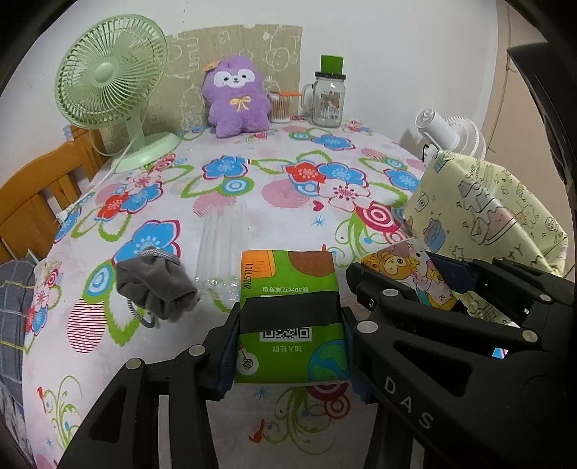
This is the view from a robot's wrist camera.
Estimate the camera's range to the grey rolled sock at pixel (153, 284). In inches, please. -> 4.9 inches
As seen in the photo, which lies farther from the camera: the green tissue pack at pixel (290, 318) or the spot at pixel (174, 261)? -> the spot at pixel (174, 261)
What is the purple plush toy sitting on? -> The purple plush toy is sitting on the table with the flowered tablecloth.
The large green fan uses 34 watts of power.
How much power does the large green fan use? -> The large green fan uses 34 watts.
Need depth of the purple plush toy at pixel (234, 97) from the camera. In inches, please. -> 14.3 inches
Give me the depth of the point at pixel (279, 108). In inches, please. -> 17.7 inches
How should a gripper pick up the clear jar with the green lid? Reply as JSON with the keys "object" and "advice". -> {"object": "clear jar with green lid", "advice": "Grip it gently around the body, keep it upright and avoid lifting it by the lid."}
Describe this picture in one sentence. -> A black gripper is at a green package on a table with a flowered cloth, with a grey bundle, a purple plush toy, a clear jar and a green fan further back.
